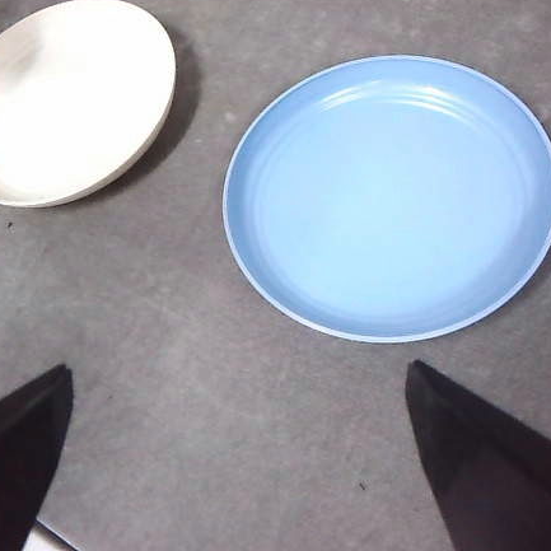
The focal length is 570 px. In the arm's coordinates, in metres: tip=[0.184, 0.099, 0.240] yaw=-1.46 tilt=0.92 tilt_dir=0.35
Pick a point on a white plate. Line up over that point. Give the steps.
White plate: at (62, 99)
Where the gripper would land: (357, 493)
Offset right in the picture ~ -0.207 m
Offset up in the picture ~ 0.297 m
Picture right, in the arm's axes = (cos(yaw), sin(yaw)) = (cos(-1.46), sin(-1.46)) = (0.111, -0.994)
Picture up, in the arm's axes = (-sin(yaw), cos(yaw)) = (0.994, 0.111)
Move = offset right * picture right + offset up * picture up = -0.207 * (0.111, -0.994) + 0.297 * (0.994, 0.111) = (0.272, 0.239) m
Goal = tip + move = (0.184, 0.099) + (0.272, 0.239) = (0.456, 0.338) m
Distance to move = sqrt(0.272**2 + 0.239**2) = 0.362 m
Lined up already (within 0.02 m)? 0.362 >= 0.02, so no
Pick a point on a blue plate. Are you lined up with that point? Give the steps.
Blue plate: at (395, 194)
Where the gripper would land: (357, 493)
Offset right in the picture ~ 0.042 m
Offset up in the picture ~ 0.175 m
Picture right, in the arm's axes = (cos(yaw), sin(yaw)) = (cos(-1.46), sin(-1.46)) = (0.111, -0.994)
Picture up, in the arm's axes = (-sin(yaw), cos(yaw)) = (0.994, 0.111)
Move = offset right * picture right + offset up * picture up = 0.042 * (0.111, -0.994) + 0.175 * (0.994, 0.111) = (0.179, -0.022) m
Goal = tip + move = (0.184, 0.099) + (0.179, -0.022) = (0.363, 0.077) m
Distance to move = sqrt(0.179**2 + (-0.022)**2) = 0.180 m
Lined up (within 0.02 m)? 0.180 >= 0.02, so no
